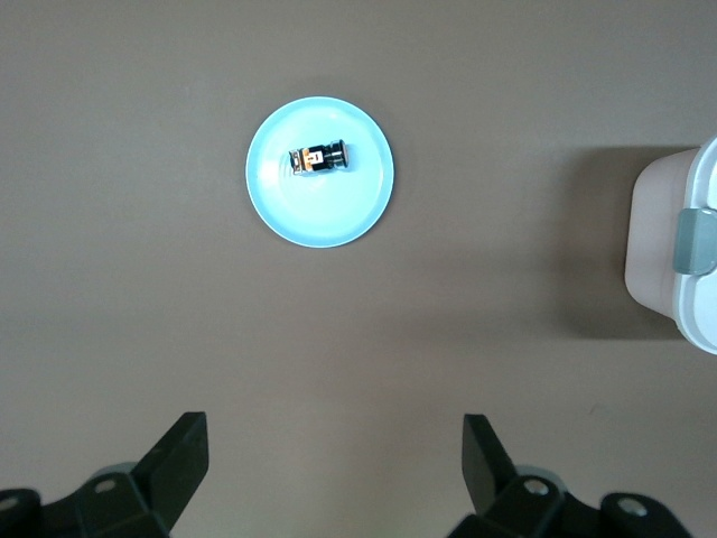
Edge to edge, how wide is the light blue plate?
About 18.7cm.
Which is nearer to us in this shot, the white lidded box or the light blue plate?
It's the white lidded box.
Please tell me the depth of the orange switch as seen from the camera.
The camera is 52.1cm from the orange switch.
